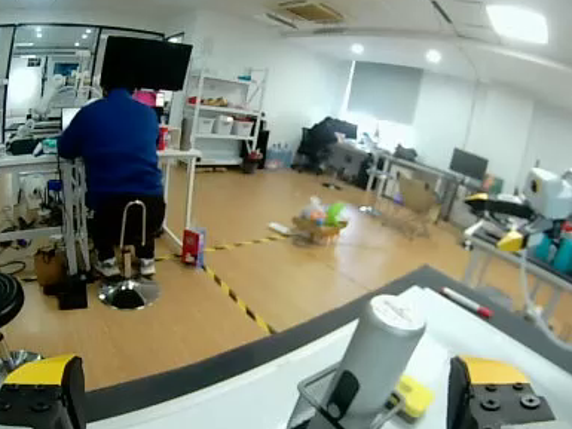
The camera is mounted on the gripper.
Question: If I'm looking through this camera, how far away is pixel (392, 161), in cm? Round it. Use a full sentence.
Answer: The estimated depth of pixel (392, 161) from the camera is 499 cm.

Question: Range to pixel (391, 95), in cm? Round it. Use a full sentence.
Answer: From the lens, pixel (391, 95) is about 518 cm away.

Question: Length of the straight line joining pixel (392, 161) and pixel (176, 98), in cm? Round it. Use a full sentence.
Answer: From pixel (392, 161) to pixel (176, 98) it is 360 cm.

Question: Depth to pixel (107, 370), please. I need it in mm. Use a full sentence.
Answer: Pixel (107, 370) sits 1085 mm from the camera.

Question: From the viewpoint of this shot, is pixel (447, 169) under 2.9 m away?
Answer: No

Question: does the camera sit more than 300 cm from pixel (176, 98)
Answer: Yes

